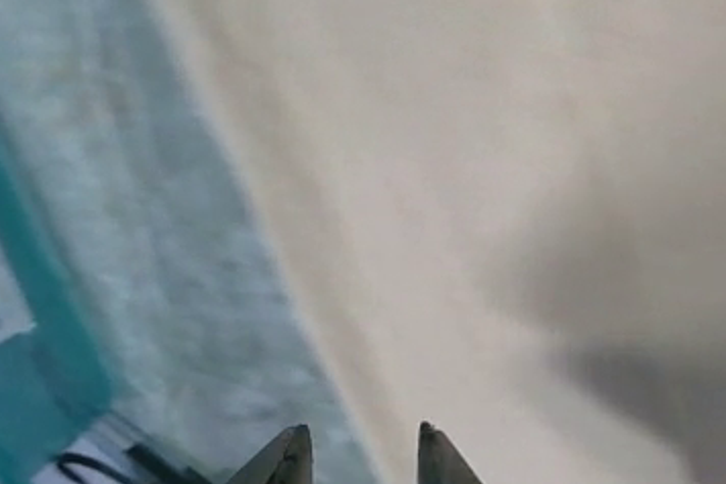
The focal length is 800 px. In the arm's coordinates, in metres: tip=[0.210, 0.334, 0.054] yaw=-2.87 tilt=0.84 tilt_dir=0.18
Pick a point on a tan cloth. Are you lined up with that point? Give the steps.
Tan cloth: pixel (676, 117)
Going straight down, the gripper lands at: (513, 341)
Error right in the picture ≈ 0.021 m
Error up in the picture ≈ 0.061 m
Picture right, in the arm's axes = (cos(yaw), sin(yaw)) = (cos(-2.87), sin(-2.87)) = (-0.963, -0.268)
Picture up, in the arm's axes = (-sin(yaw), cos(yaw)) = (0.268, -0.963)
Move = error right × picture right + error up × picture up = 0.021 × (-0.963, -0.268) + 0.061 × (0.268, -0.963) = (-0.004, -0.064) m
Target = tip + move = (0.210, 0.334) + (-0.004, -0.064) = (0.206, 0.270) m
Distance to move = √((-0.004)² + (-0.064)²) = 0.064 m
Lined up (within 0.02 m)? 0.064 ≥ 0.02, so no
